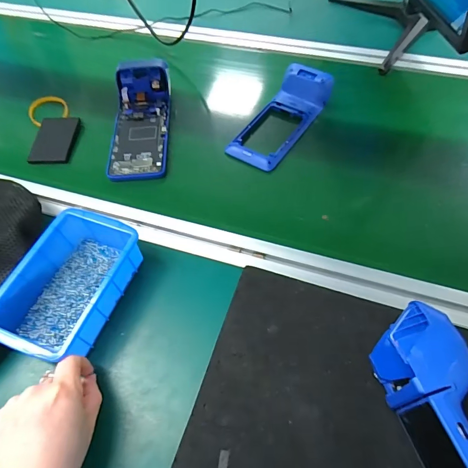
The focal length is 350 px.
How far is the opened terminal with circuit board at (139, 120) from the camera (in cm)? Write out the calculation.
Endpoints: (145, 60), (136, 180)
Real size ≈ 17.9 cm
Size in the image = √((145 − 136)² + (180 − 60)²) = 120 px
Distance = focal length × real size / size in the image = 350 × 17.9 / 120 = 52.2 cm
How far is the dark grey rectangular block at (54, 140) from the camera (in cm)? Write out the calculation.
Endpoints: (28, 161), (80, 118)
Real size ≈ 10.2 cm
Size in the image = √((80 − 28)² + (161 − 118)²) = 67 px
Distance = focal length × real size / size in the image = 350 × 10.2 / 67 = 53.3 cm
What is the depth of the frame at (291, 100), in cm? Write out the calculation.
Endpoints: (320, 70), (247, 164)
Real size ≈ 17.5 cm
Size in the image = √((320 − 247)² + (164 − 70)²) = 119 px
Distance = focal length × real size / size in the image = 350 × 17.5 / 119 = 51.5 cm
